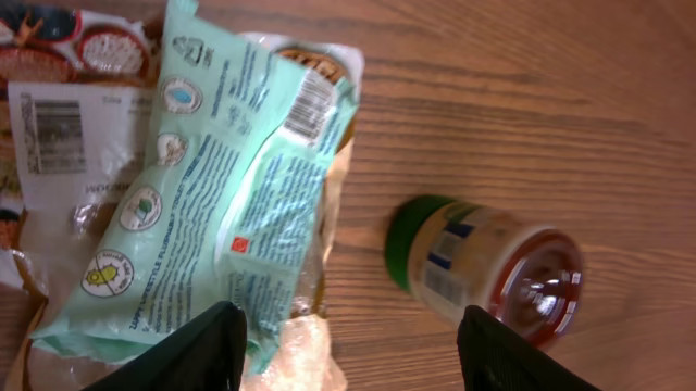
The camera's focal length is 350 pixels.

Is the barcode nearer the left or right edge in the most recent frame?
left
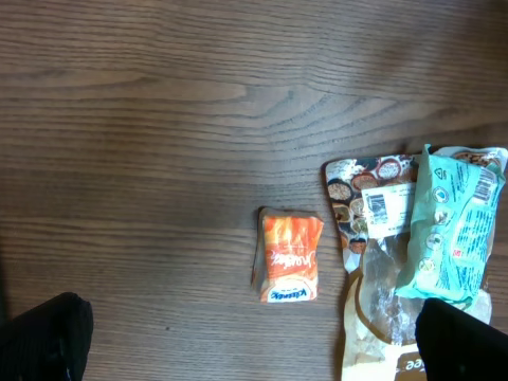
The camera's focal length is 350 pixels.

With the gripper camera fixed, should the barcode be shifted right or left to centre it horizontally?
left
